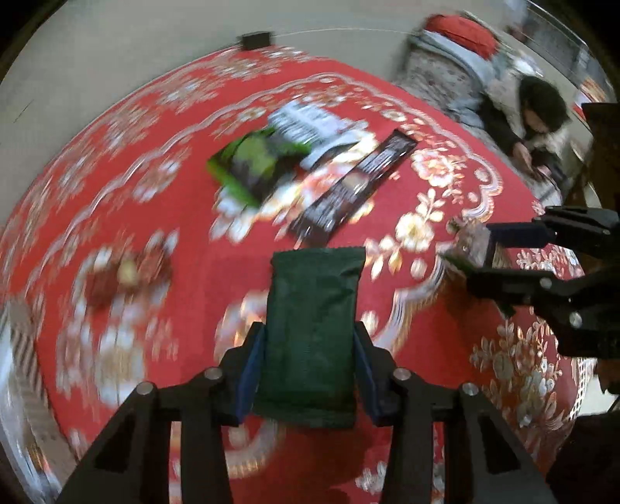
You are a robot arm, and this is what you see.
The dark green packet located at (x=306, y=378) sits 0.10 m from the camera.
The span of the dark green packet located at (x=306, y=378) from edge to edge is 0.04 m.
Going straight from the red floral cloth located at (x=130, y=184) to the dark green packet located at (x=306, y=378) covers 0.23 m.
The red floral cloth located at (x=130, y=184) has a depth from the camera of 0.17 m.
